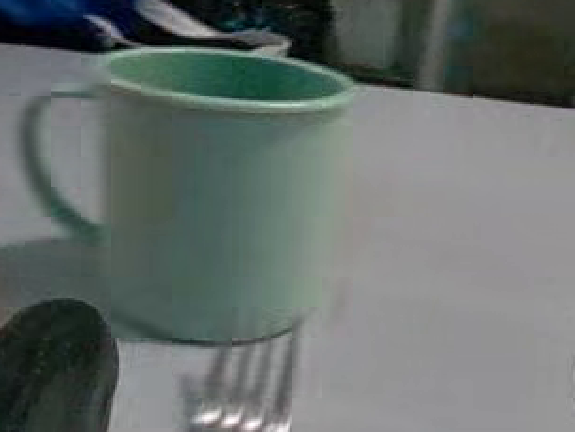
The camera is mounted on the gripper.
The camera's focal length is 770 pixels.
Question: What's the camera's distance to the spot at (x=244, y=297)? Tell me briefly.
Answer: Somewhere near 240 mm.

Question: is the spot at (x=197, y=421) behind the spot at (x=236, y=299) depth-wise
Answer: Nope

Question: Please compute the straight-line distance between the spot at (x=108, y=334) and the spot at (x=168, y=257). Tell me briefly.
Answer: About 140 mm, straight-line.

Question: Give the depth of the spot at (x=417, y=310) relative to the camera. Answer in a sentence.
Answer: Its depth is about 279 mm.

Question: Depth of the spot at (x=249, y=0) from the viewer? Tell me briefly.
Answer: About 983 mm.

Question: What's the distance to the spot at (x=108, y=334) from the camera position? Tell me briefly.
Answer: Depth: 98 mm.

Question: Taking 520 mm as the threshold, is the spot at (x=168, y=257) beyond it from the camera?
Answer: Nope

